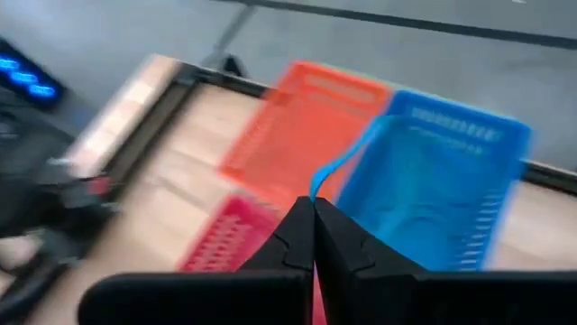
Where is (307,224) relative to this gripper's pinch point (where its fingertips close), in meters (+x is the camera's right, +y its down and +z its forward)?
(-0.005, -0.001, -0.028)

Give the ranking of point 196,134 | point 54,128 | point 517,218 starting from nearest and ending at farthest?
point 517,218, point 196,134, point 54,128

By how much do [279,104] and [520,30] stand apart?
1.78 metres

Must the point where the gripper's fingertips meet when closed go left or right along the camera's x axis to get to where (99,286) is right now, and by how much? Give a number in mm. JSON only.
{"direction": "left", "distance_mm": 33}

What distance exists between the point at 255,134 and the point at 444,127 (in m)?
0.18

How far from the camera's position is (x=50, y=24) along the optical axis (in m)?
2.52

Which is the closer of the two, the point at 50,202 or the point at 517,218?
the point at 517,218

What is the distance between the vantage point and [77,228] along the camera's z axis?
1.668 ft

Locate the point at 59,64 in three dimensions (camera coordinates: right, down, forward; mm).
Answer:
(-1736, -744, 2222)

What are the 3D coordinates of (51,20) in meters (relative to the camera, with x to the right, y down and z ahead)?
(-2.056, -1.237, 2.544)

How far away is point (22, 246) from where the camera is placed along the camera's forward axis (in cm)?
53.4

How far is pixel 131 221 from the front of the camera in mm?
522

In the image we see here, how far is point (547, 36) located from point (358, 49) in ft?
2.97

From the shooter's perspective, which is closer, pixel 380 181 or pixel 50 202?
pixel 380 181

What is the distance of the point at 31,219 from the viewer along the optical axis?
17.06 inches

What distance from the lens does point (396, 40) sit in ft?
5.30

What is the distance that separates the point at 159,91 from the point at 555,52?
5.736 feet

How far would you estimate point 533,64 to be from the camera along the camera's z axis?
1.37 meters

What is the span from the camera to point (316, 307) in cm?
26.1

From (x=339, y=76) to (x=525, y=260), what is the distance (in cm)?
33.3

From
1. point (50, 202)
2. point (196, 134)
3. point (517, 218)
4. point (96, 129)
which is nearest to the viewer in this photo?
point (517, 218)

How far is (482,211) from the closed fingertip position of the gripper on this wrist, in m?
0.20

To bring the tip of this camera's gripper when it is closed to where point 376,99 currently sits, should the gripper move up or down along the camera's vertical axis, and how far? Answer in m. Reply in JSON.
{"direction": "up", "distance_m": 0.081}

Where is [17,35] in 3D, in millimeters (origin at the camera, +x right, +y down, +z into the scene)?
(-2354, -1101, 2548)

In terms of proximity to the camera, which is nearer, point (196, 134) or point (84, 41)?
point (196, 134)

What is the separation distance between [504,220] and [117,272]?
0.59 m

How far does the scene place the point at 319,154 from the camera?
0.32 metres
